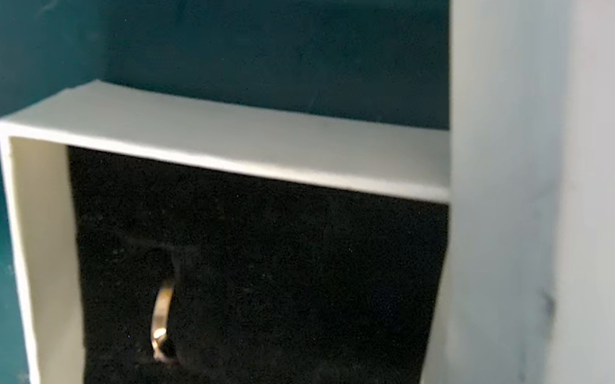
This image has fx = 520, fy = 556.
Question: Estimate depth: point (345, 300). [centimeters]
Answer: 10.7

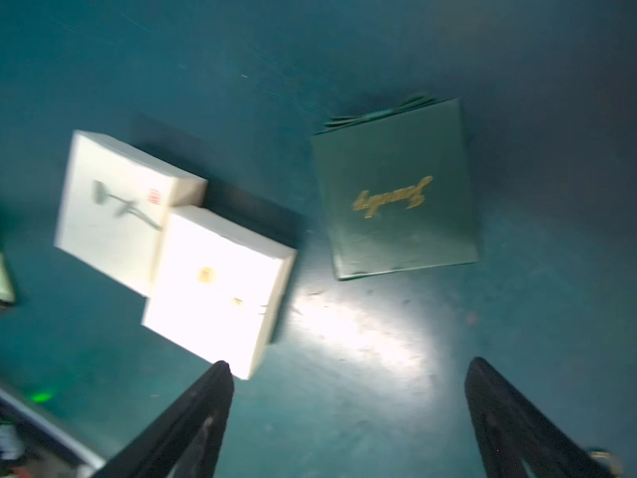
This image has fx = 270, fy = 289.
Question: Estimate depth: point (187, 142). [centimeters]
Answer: 22.1

